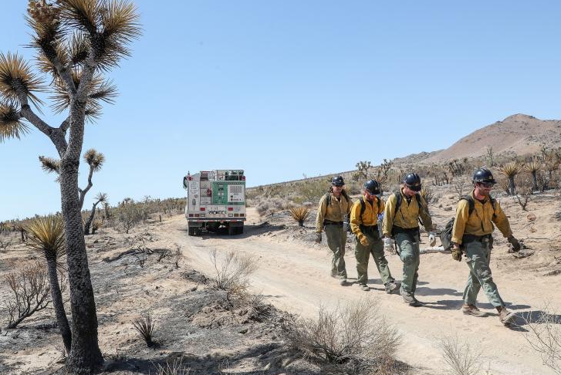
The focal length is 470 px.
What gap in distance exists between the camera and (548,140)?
75.9 metres

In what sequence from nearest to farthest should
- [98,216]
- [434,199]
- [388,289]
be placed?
[388,289]
[434,199]
[98,216]

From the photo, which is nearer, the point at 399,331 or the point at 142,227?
the point at 399,331

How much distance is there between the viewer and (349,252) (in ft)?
42.2

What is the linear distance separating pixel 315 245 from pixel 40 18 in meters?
10.4

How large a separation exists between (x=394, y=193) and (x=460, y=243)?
1.63 meters

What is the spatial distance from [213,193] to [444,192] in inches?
422

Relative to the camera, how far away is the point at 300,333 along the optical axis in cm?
525

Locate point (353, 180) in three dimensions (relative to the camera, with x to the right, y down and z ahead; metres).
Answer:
(5.56, -0.54, 35.95)

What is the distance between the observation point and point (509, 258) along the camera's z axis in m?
9.81

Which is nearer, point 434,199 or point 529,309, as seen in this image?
point 529,309

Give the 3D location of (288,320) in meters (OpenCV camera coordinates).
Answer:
(0.12, 1.89, 6.57)

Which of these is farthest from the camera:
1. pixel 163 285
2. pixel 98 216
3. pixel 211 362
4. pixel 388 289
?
pixel 98 216

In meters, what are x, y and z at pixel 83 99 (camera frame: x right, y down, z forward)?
(-2.35, -1.04, 5.54)

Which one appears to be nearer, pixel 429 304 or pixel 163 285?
pixel 429 304

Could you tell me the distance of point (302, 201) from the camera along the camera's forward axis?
2658 centimetres

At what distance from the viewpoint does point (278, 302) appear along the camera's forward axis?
26.6ft

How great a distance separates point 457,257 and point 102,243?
15209 millimetres

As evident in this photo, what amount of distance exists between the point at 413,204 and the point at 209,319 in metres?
3.80

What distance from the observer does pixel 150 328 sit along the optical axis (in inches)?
244

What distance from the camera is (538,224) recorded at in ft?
39.4

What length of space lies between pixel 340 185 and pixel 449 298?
10.4 ft

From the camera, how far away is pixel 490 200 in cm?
673
